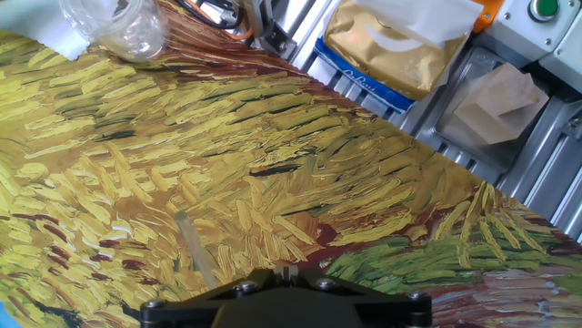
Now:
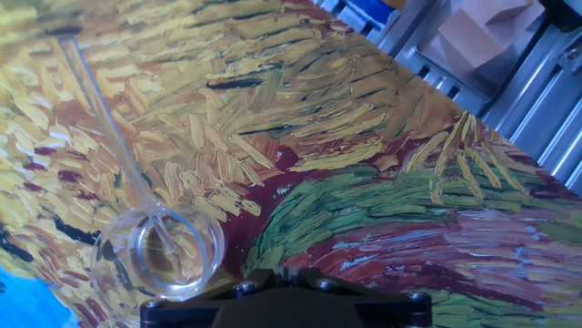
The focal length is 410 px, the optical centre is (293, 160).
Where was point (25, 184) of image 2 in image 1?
[93, 274]
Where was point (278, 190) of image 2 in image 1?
[320, 264]
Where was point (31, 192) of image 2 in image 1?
[98, 281]
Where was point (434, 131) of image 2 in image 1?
[457, 201]
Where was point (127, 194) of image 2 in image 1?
[186, 277]
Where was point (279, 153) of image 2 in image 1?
[319, 230]
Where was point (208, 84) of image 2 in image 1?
[251, 172]
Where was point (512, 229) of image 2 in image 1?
[534, 285]
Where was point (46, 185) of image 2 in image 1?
[112, 274]
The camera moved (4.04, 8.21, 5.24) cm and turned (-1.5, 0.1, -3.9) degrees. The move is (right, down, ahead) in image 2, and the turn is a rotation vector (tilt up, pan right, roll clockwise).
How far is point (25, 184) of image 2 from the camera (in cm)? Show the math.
Same point in image 1: (93, 274)
Lens distortion: small
Without the rotation = (93, 274) rotated by (1.5, -0.1, 3.9) degrees = (87, 249)
Disparity in y = 249 - 184 = 65 px
Pixels from centre = 249 - 160 = 89 px
Depth = (focal length · move down - pixels from centre · move ahead) / disparity = (410 · 8.21 - 89 · 5.24) / 65 = (3366.1 - 466.36) / 65 = 2899.74 / 65 = 44.6 cm
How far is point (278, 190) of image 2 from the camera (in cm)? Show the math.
Same point in image 1: (320, 264)
Lens distortion: small
Without the rotation = (320, 264) rotated by (1.5, -0.1, 3.9) degrees = (312, 254)
Disparity in y = 254 - 190 = 64 px
Pixels from centre = 254 - 160 = 94 px
Depth = (focal length · move down - pixels from centre · move ahead) / disparity = (410 · 8.21 - 94 · 5.24) / 64 = (3366.1 - 492.56) / 64 = 2873.54 / 64 = 44.9 cm
